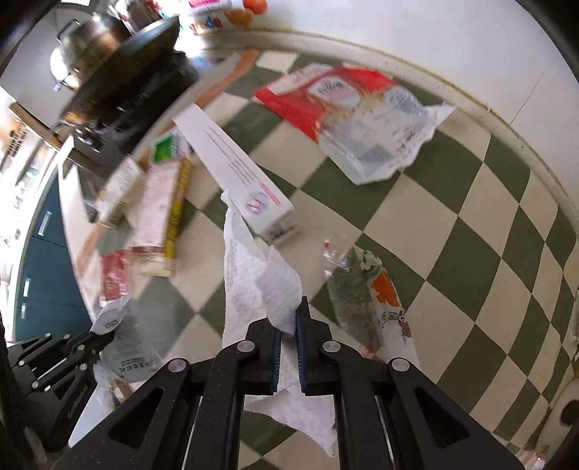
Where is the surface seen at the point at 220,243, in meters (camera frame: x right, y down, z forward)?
(-0.066, -0.002, 0.206)

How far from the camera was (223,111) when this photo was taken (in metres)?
0.258

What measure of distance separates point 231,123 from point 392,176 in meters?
0.203

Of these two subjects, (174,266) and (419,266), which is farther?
(174,266)

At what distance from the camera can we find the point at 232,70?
289mm

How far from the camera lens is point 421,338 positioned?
15.0 centimetres

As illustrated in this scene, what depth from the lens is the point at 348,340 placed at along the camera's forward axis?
0.156 meters

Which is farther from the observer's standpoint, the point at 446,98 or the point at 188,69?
the point at 188,69

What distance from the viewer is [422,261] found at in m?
0.165

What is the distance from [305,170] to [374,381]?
0.190m

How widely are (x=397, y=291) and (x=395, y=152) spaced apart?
12.7cm

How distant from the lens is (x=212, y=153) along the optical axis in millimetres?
185

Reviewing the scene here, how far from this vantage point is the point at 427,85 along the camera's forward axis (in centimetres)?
19.1

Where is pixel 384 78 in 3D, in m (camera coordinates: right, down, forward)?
(0.122, -0.215, 0.207)

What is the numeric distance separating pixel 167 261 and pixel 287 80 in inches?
10.92

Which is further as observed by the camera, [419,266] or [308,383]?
[419,266]

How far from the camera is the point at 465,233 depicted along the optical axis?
160mm

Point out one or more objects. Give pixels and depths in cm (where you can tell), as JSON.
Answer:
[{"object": "orange-and-green wrapper", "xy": [366, 293], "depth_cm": 16.0}, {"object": "red-and-clear bag", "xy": [347, 116]}, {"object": "white paper towel", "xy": [253, 275]}]
